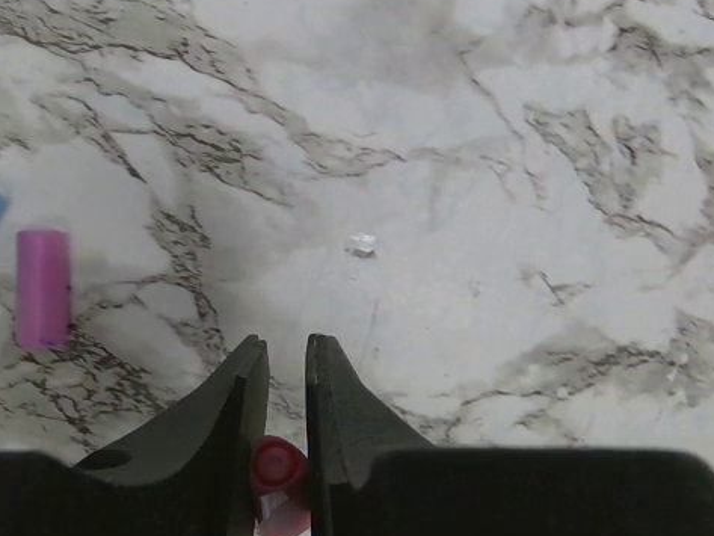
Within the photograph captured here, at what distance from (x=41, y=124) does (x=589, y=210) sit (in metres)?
0.189

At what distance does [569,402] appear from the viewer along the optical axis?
240mm

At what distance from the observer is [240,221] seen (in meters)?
0.175

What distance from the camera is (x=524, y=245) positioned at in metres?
0.220

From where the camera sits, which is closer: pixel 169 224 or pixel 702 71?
pixel 169 224

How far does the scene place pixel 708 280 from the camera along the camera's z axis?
263mm

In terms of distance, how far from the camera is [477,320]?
0.708 feet

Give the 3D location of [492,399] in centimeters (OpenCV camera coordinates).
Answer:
(5.0, 4.9, 22.4)

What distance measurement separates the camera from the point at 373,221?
7.61 inches

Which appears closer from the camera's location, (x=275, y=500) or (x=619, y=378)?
(x=275, y=500)

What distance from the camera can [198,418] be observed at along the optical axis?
0.293ft

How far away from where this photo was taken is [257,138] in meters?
0.174

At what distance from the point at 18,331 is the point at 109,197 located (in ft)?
0.140

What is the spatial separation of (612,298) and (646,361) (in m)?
0.036

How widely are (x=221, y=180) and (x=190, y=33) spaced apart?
4.1 centimetres

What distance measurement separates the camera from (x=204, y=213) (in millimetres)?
170

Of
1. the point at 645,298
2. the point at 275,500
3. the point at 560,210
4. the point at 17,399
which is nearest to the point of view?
the point at 275,500

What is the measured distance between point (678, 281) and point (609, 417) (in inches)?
2.52

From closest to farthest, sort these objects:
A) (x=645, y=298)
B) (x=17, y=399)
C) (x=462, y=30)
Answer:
(x=17, y=399) < (x=462, y=30) < (x=645, y=298)

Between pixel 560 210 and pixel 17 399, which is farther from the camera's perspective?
pixel 560 210

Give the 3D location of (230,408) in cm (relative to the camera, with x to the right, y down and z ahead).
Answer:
(-2.1, 2.3, 9.4)

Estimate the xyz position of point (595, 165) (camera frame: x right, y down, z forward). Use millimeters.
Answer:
(89, -38, 228)

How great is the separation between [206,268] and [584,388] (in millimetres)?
160
